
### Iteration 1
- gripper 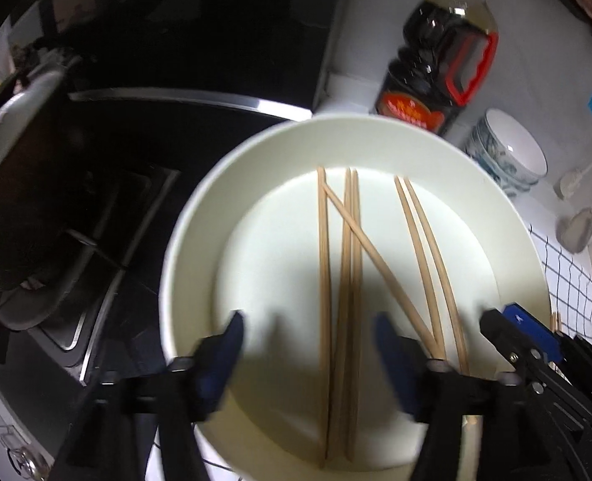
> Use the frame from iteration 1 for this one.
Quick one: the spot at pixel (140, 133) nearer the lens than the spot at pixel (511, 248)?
no
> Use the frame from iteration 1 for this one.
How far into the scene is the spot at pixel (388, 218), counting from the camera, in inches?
8.4

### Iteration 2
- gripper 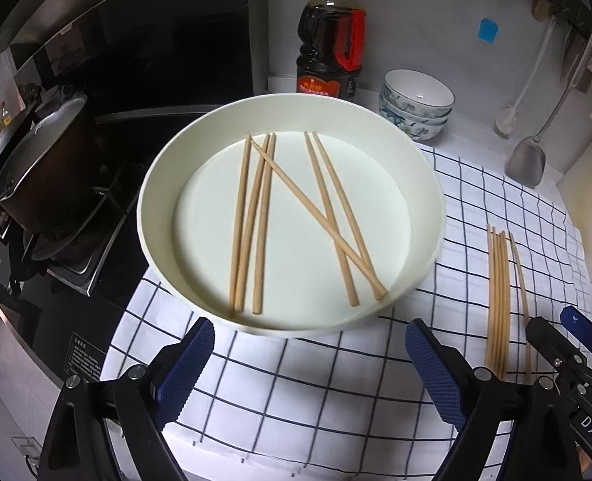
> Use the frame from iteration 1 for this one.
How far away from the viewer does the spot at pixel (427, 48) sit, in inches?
6.5
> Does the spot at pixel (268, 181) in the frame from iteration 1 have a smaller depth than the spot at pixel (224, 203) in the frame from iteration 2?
yes
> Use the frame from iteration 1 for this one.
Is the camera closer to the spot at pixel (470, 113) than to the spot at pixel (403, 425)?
no
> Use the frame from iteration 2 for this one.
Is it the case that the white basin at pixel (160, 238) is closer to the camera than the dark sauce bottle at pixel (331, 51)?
yes
